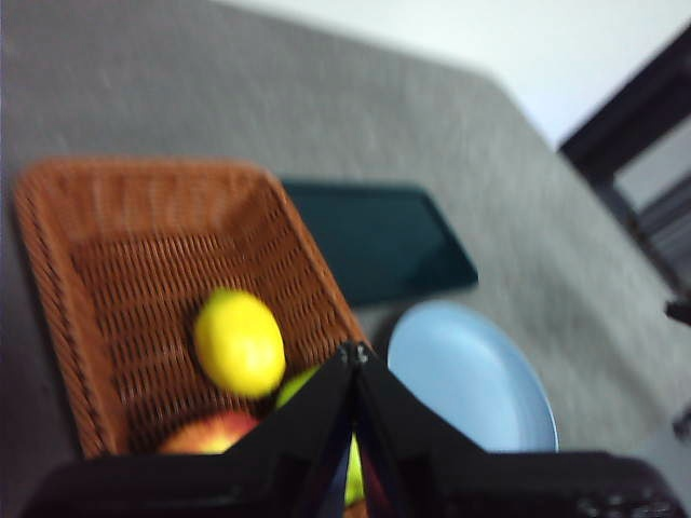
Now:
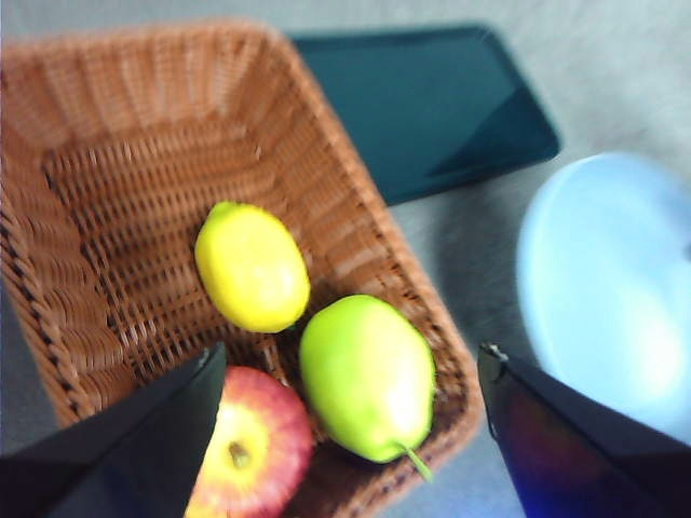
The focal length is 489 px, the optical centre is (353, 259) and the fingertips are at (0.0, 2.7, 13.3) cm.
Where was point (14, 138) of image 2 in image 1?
[59, 227]
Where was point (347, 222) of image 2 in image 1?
[316, 314]
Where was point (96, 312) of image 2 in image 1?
[105, 370]
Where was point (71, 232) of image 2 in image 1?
[89, 306]
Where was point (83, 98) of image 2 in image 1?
[115, 205]
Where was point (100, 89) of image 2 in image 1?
[131, 199]
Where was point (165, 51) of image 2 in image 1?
[186, 178]
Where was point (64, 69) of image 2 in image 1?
[108, 181]
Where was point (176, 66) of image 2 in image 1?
[191, 190]
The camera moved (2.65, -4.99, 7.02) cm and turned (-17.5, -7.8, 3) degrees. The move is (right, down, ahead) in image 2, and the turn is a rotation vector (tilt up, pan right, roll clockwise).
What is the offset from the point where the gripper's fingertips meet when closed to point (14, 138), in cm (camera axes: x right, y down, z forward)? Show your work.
Same point in image 1: (59, 227)
Lens distortion: small
Without the rotation = (59, 227) rotated by (17.5, 7.8, -3) degrees = (124, 91)
Parallax in x = 124 - 14 = 110 px
Pixels from centre = 124 - 353 = -229 px
Depth = (focal length * move right - pixels from centre * move ahead) / parallax = (489 * 2.65 - (-229) * 7.02) / 110 = (1295.85 - (-1607.58)) / 110 = 2903.43 / 110 = 26.4 cm
Right of the camera = (x - centre x) * depth / focal length = (14 - 353) * 26.4 / 489 = -18.3 cm
Down from the camera = (y - centre y) * depth / focal length = (138 - 259) * 26.4 / 489 = -6.5 cm
From the fingertips = (right, down, depth) - fingertips = (-18.3, -6.5, 26.4) - (0.0, 2.7, 13.3) = (-18.3, -9.2, 13.1) cm
Between the fingers? no
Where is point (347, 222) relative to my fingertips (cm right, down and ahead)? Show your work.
Same point in image 1: (316, 314)
Lens distortion: small
Without the rotation = (316, 314) rotated by (17.5, 7.8, -3) degrees = (382, 163)
Parallax in y = 163 - 222 = -59 px
Pixels from centre = 163 - 259 = -96 px
Depth = (focal length * move down - pixels from centre * move ahead) / parallax = (489 * (-4.99) - (-96) * 7.02) / (-59) = (-2440.11 - (-673.92)) / (-59) = -1766.19 / (-59) = 29.9 cm
Right of the camera = (x - centre x) * depth / focal length = (347 - 353) * 29.9 / 489 = -0.4 cm
Down from the camera = (y - centre y) * depth / focal length = (222 - 259) * 29.9 / 489 = -2.3 cm
From the fingertips = (right, down, depth) - fingertips = (-0.4, -2.3, 29.9) - (0.0, 2.7, 13.3) = (-0.4, -5.0, 16.6) cm
Between the fingers? no
